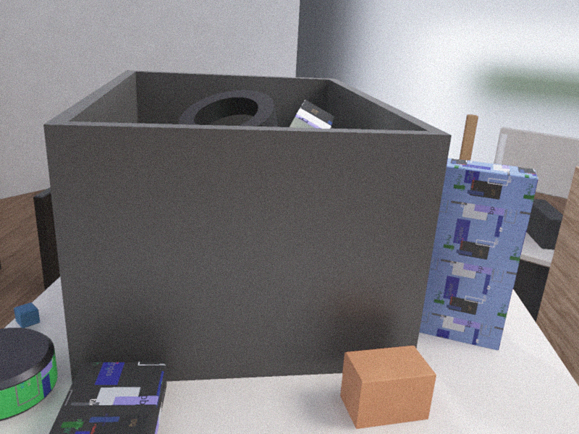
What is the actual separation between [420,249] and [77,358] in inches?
11.74

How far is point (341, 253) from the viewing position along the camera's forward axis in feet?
1.41

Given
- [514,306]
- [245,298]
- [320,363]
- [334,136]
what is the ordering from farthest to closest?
[514,306] → [320,363] → [245,298] → [334,136]

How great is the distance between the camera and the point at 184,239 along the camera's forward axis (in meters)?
0.41

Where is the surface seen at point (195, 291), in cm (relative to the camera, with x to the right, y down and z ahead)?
(-7.6, 6.1, 42.3)

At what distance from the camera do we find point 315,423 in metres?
0.41

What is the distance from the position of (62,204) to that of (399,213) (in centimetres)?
25.9

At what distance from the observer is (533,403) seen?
1.472 ft

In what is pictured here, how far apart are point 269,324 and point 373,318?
9.1 centimetres

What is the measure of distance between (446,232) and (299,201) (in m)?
0.17

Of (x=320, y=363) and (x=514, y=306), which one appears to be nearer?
(x=320, y=363)

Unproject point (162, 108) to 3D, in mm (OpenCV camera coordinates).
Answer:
(-181, -155, 742)

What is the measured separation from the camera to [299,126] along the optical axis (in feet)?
1.86

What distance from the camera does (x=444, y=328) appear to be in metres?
0.53

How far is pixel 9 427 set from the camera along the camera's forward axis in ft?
1.28

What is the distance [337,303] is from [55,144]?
25.3 cm

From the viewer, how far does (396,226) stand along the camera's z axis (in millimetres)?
428

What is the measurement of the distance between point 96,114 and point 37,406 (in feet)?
0.82

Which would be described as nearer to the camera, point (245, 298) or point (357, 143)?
point (357, 143)

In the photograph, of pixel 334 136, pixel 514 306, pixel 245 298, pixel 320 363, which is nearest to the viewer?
pixel 334 136

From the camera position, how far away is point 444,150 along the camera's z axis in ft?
1.34

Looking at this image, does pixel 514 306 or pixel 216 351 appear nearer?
pixel 216 351

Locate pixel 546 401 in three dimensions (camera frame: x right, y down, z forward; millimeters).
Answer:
(223, 160, 452)
